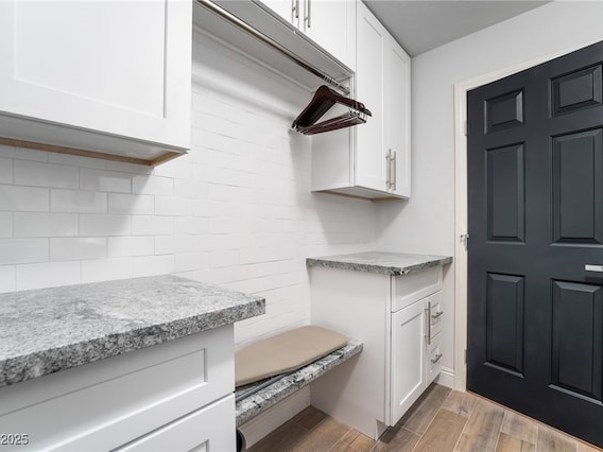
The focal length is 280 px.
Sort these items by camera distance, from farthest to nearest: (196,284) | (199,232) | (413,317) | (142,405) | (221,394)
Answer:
(413,317) → (199,232) → (196,284) → (221,394) → (142,405)

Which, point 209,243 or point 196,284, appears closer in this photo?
point 196,284

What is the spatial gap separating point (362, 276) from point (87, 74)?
4.58 feet

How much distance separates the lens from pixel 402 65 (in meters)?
2.08

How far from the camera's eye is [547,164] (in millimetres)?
1592

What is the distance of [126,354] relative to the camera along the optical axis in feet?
2.08

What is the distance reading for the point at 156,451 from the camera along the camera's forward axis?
69 cm

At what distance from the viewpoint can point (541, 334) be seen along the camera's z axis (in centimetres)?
161

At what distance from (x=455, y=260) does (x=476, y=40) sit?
1.54 m

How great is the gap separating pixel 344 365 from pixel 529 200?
4.83 ft

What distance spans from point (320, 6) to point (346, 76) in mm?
380

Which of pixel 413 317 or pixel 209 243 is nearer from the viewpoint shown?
pixel 209 243

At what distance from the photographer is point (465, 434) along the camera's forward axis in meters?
1.53

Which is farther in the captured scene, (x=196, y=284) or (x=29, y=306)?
(x=196, y=284)

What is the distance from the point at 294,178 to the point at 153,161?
812 millimetres

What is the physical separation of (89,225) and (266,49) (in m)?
1.14

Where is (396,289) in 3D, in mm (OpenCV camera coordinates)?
(502, 333, 1483)

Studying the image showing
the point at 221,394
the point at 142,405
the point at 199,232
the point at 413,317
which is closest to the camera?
the point at 142,405

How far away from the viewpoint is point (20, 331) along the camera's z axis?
0.58 meters

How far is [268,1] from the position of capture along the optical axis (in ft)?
3.76

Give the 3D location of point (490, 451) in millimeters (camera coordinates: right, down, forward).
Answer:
(957, 1139, 1408)

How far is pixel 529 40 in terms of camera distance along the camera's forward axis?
1.74 m

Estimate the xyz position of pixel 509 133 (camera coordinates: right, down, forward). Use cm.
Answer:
(129, -58, 173)
